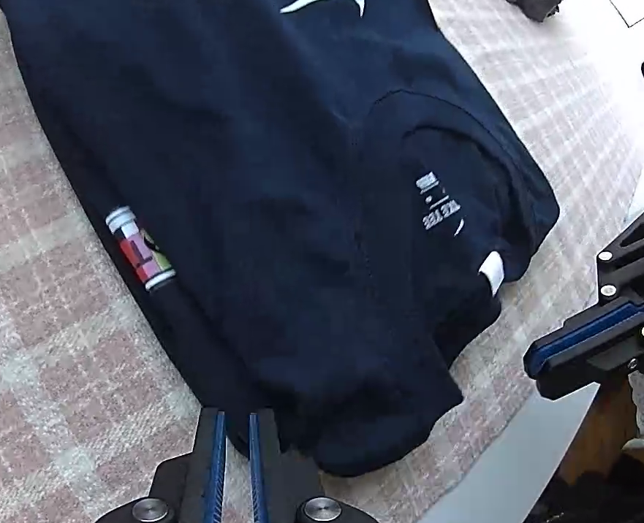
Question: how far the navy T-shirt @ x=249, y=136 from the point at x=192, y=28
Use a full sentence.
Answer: In the real scene, the navy T-shirt @ x=249, y=136 and the point at x=192, y=28 are separated by 56 mm, point to point.

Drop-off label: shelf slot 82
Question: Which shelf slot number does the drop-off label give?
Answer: Slot 82

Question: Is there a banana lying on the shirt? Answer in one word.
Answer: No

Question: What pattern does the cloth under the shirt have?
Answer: The cloth has a faded pink and cream plaid pattern.

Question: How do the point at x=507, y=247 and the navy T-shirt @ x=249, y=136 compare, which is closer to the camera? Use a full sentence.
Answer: Of the navy T-shirt @ x=249, y=136 and the point at x=507, y=247, the one nearer the lens is the navy T-shirt @ x=249, y=136.

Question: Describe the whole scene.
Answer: A dark navy shirt lies spread on a pale plaid cloth, with a small colorful tube with white ends resting on it. Black gripper jaws with blue inner pads reach in from the bottom edge, and another similar black and blue gripper is at the right.

